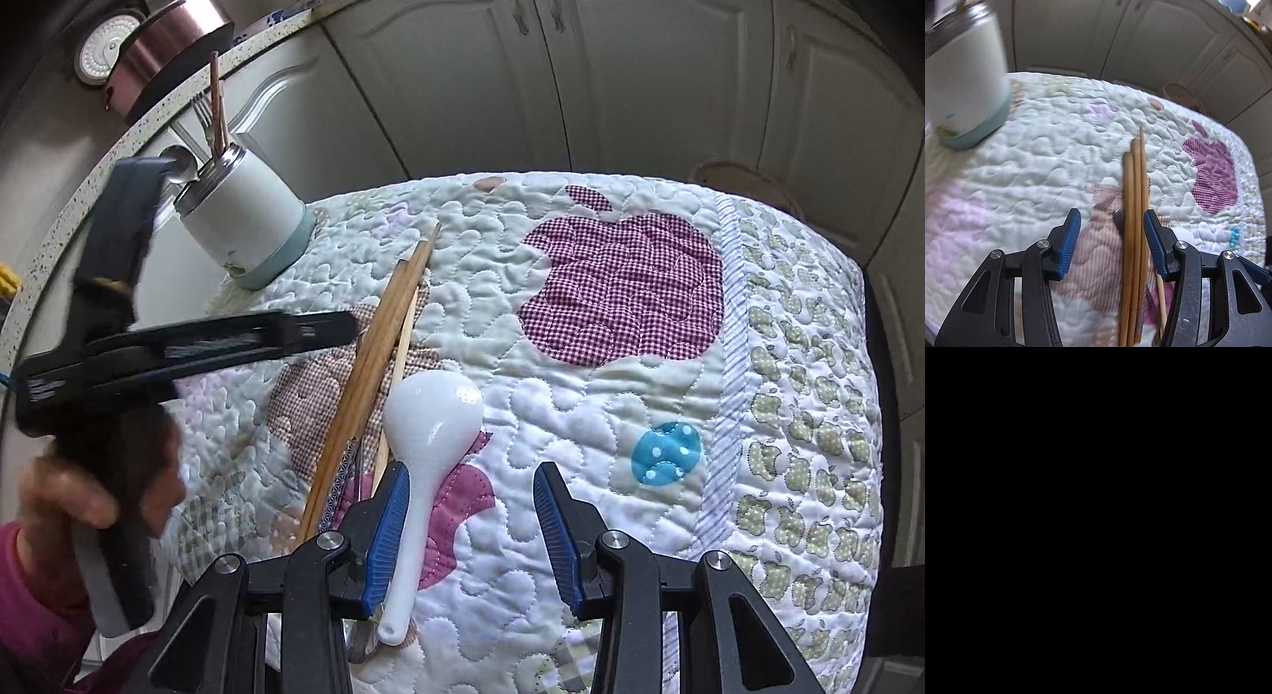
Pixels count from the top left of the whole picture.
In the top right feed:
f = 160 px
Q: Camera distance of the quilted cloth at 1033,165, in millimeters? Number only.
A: 141
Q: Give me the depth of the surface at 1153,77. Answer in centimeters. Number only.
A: 68.7
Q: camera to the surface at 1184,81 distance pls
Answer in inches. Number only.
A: 26.1
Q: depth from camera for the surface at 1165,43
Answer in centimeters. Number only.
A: 49.0
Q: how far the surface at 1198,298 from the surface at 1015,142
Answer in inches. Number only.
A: 6.9
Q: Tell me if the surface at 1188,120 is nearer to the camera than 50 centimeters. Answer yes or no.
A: yes
